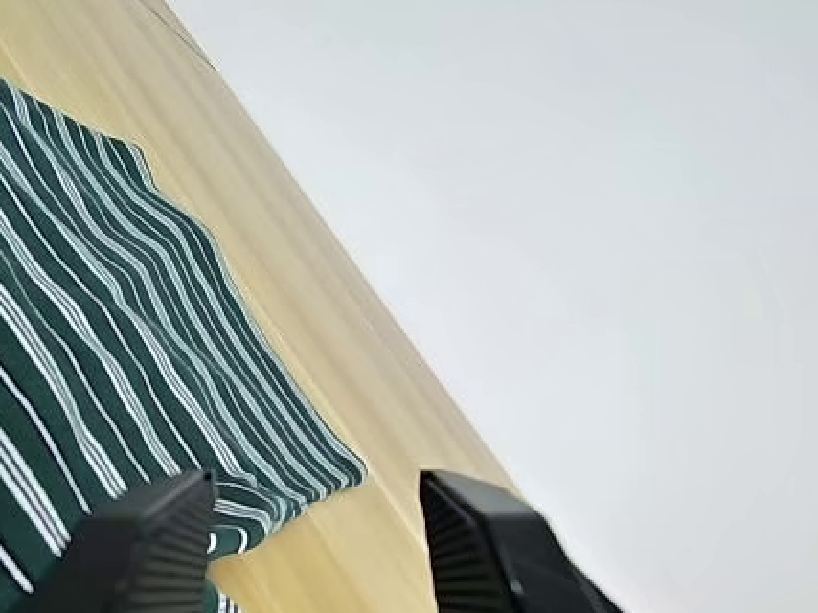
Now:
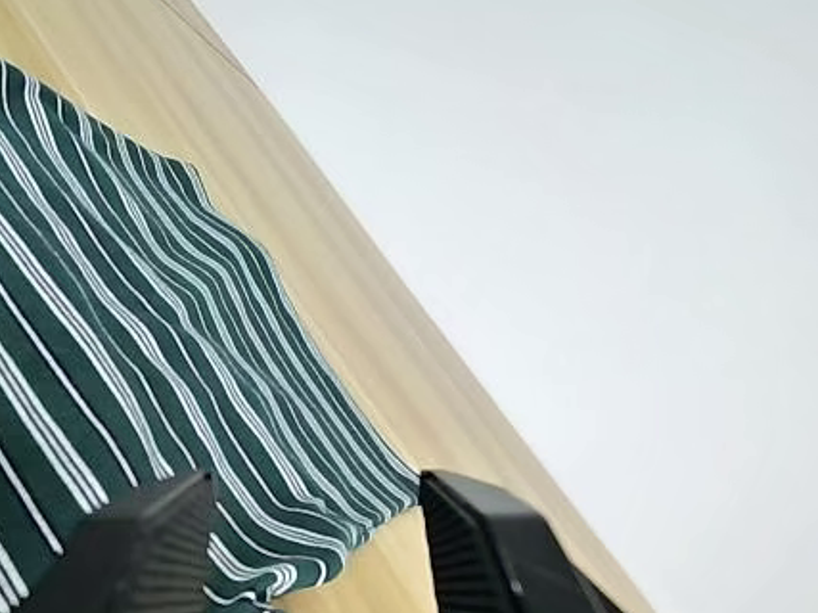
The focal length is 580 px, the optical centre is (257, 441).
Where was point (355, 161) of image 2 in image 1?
[306, 145]
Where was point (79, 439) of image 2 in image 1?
[0, 411]
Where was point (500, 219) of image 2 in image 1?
[445, 207]
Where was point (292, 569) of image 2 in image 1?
[216, 536]
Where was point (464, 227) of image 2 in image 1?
[410, 214]
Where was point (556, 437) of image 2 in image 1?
[494, 420]
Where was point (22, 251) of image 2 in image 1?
out of view
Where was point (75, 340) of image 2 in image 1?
out of view
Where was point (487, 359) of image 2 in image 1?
[431, 343]
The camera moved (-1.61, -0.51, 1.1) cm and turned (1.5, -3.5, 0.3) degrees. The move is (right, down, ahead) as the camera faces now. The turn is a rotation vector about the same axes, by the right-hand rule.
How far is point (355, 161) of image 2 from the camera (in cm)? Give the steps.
Same point in image 1: (306, 145)
Lens distortion: small
Corrected for the turn = (306, 145) rotated by (-1.5, 3.5, -0.3) degrees = (340, 162)
Shift in x = 340 − 355 = -15 px
Pixels from centre = 340 − 257 = 83 px
Depth = (focal length × move right − pixels from centre × move ahead) / shift = (580 × (-1.61) − 83 × 1.1) / (-15) = (-933.8 − 91.3) / (-15) = -1025.1 / (-15) = 68.3 cm
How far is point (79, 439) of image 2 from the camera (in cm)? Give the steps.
Same point in image 1: (0, 411)
Lens distortion: small
Corrected for the turn = (0, 411) rotated by (-1.5, 3.5, -0.3) degrees = (41, 428)
Shift in x = 41 − 79 = -38 px
Pixels from centre = 41 − 257 = -216 px
Depth = (focal length × move right − pixels from centre × move ahead) / shift = (580 × (-1.61) − (-216) × 1.1) / (-38) = (-933.8 − (-237.6)) / (-38) = -696.2 / (-38) = 18.3 cm
